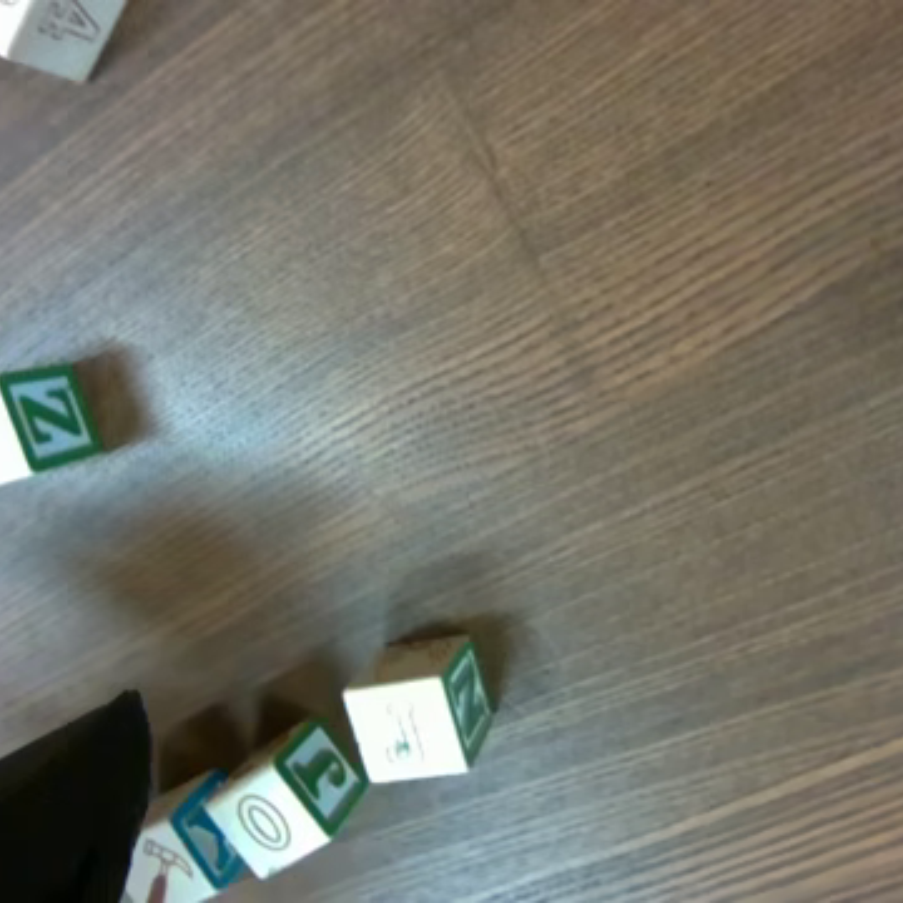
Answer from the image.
(1) Figure out the distance from the fingertips to the green-lettered cube at (11, 427). Tell me briefly.
Solution: 20.3cm away.
(2) If the gripper moves 6cm in the direction it points, is it still short of the pale cube at (184, 856), or not? Yes or no?
Solution: Yes.
(3) Estimate how far the pale cube at (184, 856) sits to the left or right of the gripper tips. Tell me briefly.
Solution: 10.9cm left, approximately.
(4) From what the wrist cam shows, up or down to be dead-on the pale cube at (184, 856)? Tell me briefly.
Solution: The answer is down.
